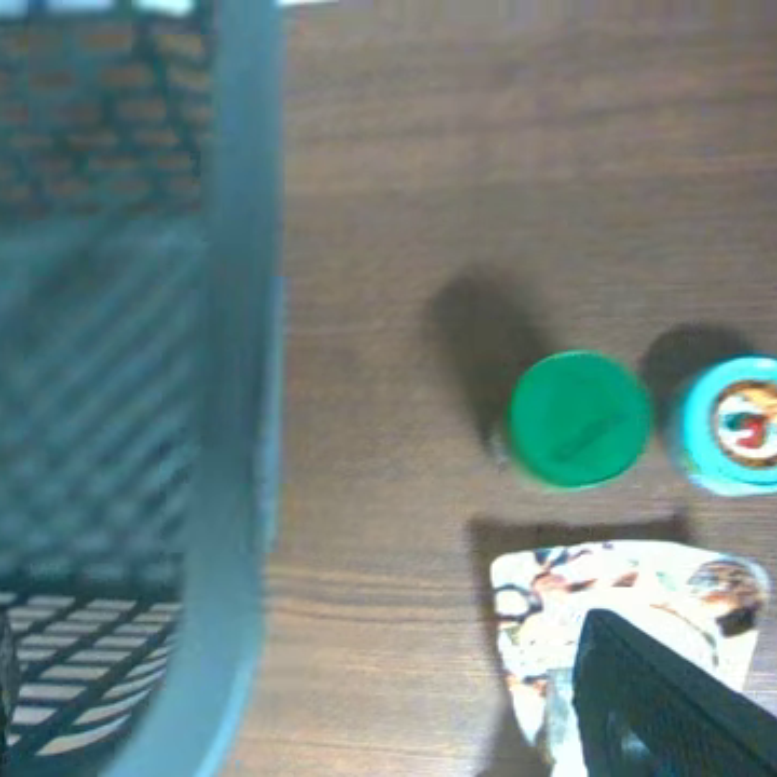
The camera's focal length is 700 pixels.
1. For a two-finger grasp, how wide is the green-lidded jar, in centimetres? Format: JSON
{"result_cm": 6.9}
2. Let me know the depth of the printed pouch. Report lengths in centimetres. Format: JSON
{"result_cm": 38.5}
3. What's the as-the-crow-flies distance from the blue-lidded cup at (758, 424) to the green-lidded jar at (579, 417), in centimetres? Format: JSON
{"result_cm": 11.6}
